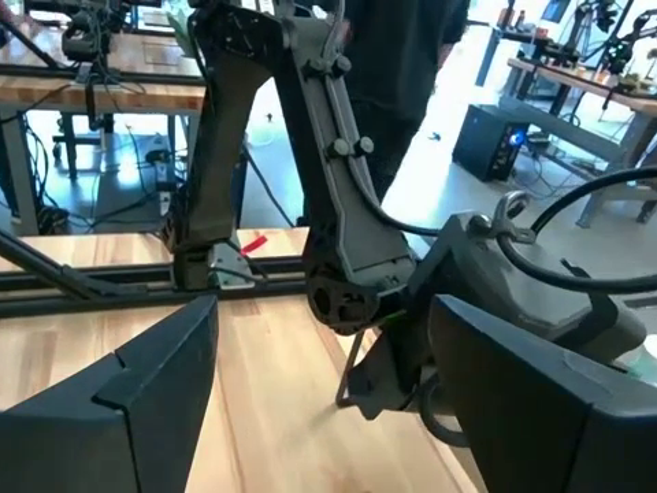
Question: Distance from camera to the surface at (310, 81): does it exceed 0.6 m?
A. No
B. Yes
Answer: A

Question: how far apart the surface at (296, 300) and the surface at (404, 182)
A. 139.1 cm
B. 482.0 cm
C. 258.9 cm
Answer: C

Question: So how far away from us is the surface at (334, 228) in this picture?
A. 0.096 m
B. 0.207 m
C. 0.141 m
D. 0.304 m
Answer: D

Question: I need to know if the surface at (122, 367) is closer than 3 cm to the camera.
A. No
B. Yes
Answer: A

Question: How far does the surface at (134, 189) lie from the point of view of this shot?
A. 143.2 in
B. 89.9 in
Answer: B

